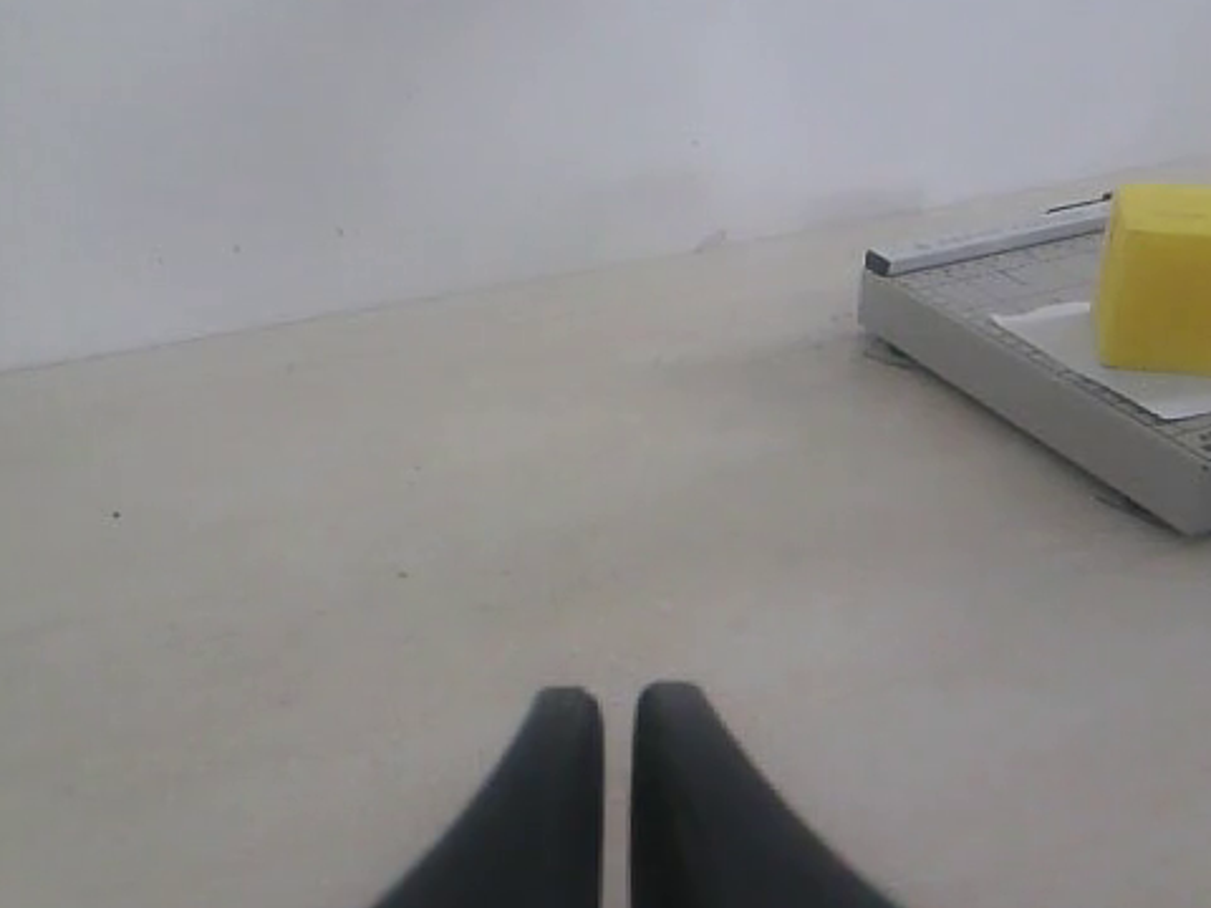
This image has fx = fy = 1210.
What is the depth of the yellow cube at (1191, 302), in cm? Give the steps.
True size ≈ 7.9 cm
Edge pixels: (1186, 370), (1200, 187)
Size in pixels = √((1200 − 1186)² + (370 − 187)²) = 184 px
Depth = focal length × true size / size in pixels = 1210 × 7.9 / 184 = 52.0 cm
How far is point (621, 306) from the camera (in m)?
0.671
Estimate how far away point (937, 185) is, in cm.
78.8
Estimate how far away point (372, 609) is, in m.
0.444
